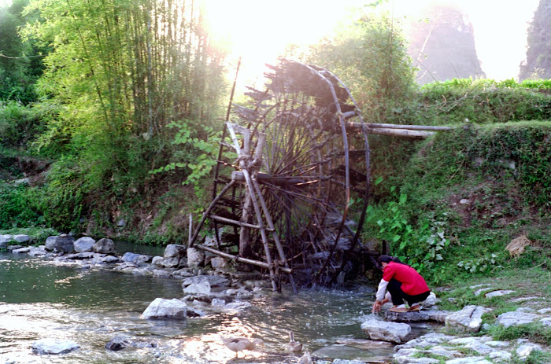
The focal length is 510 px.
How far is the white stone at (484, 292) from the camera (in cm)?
641.4
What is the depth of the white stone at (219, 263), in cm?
1024.2
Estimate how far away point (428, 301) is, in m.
6.797
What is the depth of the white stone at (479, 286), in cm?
671.1
